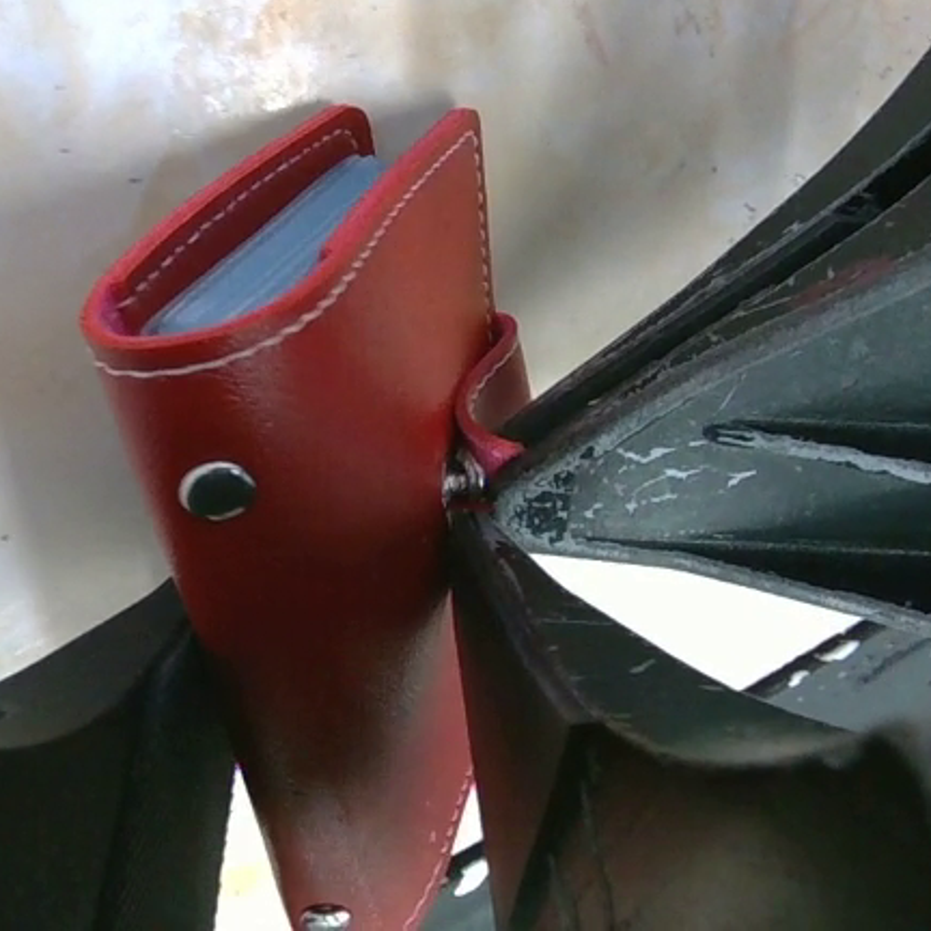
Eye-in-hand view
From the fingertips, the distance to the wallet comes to 6.3 cm.
